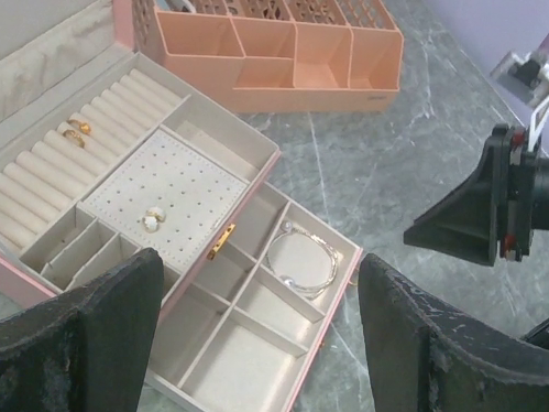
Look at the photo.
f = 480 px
Give the depth of the point at (330,242) relative to the camera. Answer: 50.3 centimetres
The point at (134,77) nearer to the lens than the point at (318,65)? Return a boolean. Answer: true
What distance separates the point at (459,289) from the camera? Answer: 54.9 centimetres
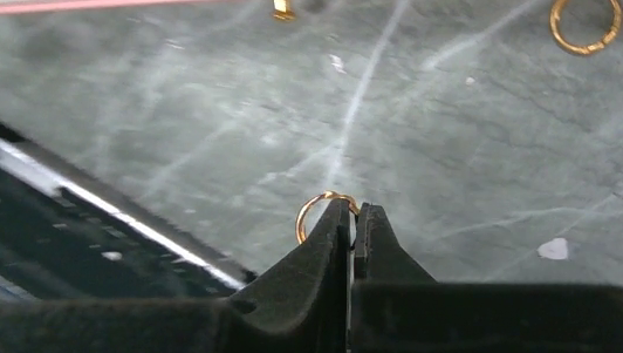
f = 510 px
Give the depth of the point at (294,171) relative to the camera. Answer: 19.1 centimetres
The point at (111,232) nearer to the lens than the point at (616,230)? Return a boolean. Answer: false
What distance separates the point at (409,149) from the camera? Answer: 17.7 centimetres
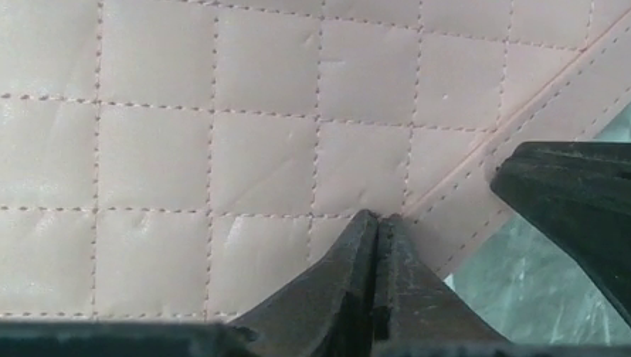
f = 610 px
Give the depth of the point at (152,282) relative to the camera. Answer: 14.2 centimetres
What distance separates the point at (574,128) from the camera? Answer: 15.0 centimetres
